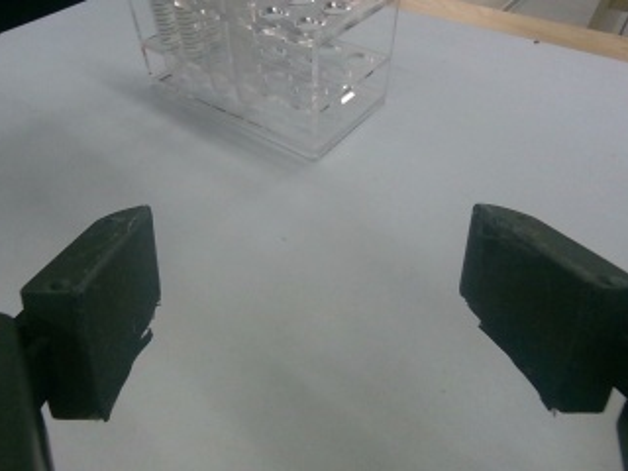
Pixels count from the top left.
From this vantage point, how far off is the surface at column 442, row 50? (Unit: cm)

It's roughly 34.6 centimeters from the lens.

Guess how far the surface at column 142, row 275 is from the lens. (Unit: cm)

Depth: 8.9 centimeters.

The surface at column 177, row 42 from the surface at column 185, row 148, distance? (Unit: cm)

I get 7.1 centimeters.

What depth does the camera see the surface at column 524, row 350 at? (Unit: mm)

Estimated at 85 millimeters.

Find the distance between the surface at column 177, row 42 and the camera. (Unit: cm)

That's 26.8 centimeters.

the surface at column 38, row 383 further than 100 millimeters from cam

No.

